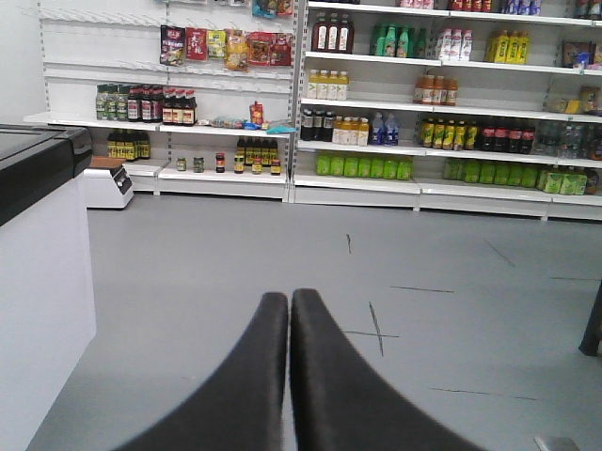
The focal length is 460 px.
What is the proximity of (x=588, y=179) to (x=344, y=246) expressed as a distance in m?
1.98

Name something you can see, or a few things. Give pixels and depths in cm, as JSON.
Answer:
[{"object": "white cabinet", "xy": [39, 283], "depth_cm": 83.4}, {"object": "shelves", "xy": [355, 182], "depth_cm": 327.4}]

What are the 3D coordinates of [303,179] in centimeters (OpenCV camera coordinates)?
(9.7, -18.8, 327.9)

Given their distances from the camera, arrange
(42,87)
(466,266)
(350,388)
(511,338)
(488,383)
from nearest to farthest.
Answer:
(350,388) → (488,383) → (511,338) → (466,266) → (42,87)

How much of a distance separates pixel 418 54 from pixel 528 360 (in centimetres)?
219.7

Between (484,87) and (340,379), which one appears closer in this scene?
(340,379)

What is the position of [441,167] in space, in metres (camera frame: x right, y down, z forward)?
(1.146, -0.293, 3.515)

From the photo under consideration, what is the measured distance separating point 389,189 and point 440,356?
1.66 meters

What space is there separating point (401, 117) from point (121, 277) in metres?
2.28

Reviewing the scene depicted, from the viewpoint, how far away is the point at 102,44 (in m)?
3.29

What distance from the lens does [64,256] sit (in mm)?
940

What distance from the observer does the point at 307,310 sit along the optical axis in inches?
4.50

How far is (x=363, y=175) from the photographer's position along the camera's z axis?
3375 mm

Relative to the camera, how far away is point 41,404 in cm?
87.2

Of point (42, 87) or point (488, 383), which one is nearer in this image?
point (488, 383)

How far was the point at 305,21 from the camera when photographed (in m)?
3.17

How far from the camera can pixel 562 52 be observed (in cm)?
319.1

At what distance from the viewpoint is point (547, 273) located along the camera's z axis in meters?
2.41
